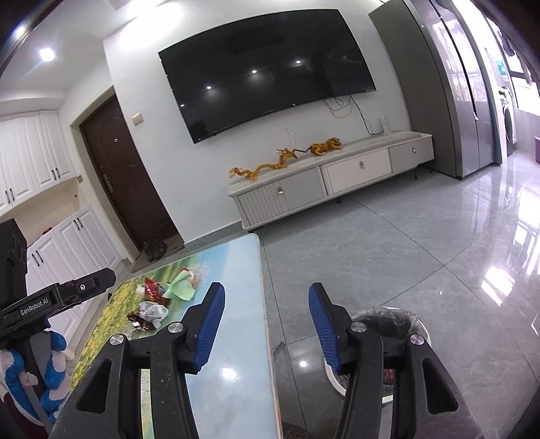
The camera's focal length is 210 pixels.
From the camera's point of view, which is nearer: the surface at (168, 93) or the surface at (137, 157)? -> surface at (168, 93)
Which one is closer to the lens, the surface at (149, 85) or the surface at (152, 292), in this image? -> surface at (152, 292)
What's the z-distance of the surface at (331, 62) from the camera? I need it in millimeters. Just the number. -> 1151
Between the surface at (411, 190) and the surface at (270, 276), which is further from where the shot was taken? -> surface at (411, 190)
Give me the direct distance from the surface at (152, 292) to the surface at (168, 93). I need it in millimeters. Just the number. -> 1535
